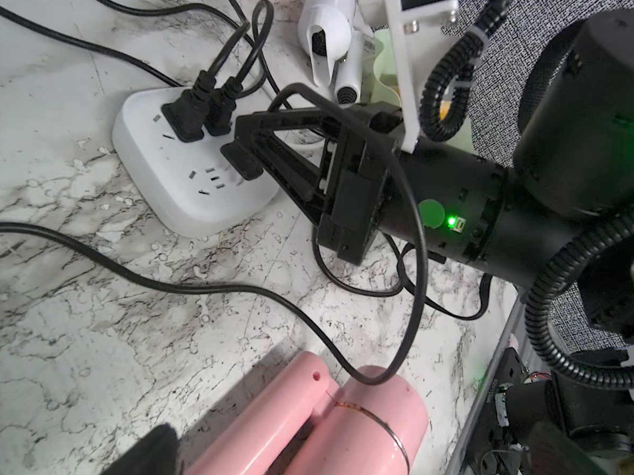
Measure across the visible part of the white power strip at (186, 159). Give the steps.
True size: about 6.2 cm
Edges: (143, 196), (214, 136)
Apparent size = sqrt((214 - 143)^2 + (196 - 136)^2) = 93 px
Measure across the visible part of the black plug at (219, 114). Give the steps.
True size: about 4.1 cm
Edges: (213, 135), (230, 77)
Apparent size = sqrt((230 - 213)^2 + (135 - 77)^2) = 60 px
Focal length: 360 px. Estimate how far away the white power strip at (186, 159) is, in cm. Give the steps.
Depth = focal length * true size / apparent size = 360 * 6.2 / 93 = 24.0 cm
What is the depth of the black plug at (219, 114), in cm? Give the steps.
Depth = focal length * true size / apparent size = 360 * 4.1 / 60 = 24.6 cm
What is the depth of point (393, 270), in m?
0.40
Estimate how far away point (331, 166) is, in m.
0.17
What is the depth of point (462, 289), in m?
0.49
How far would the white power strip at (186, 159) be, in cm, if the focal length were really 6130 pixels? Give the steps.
Depth = focal length * true size / apparent size = 6130 * 6.2 / 93 = 408.7 cm
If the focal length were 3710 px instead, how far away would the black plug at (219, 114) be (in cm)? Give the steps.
Depth = focal length * true size / apparent size = 3710 * 4.1 / 60 = 253.5 cm
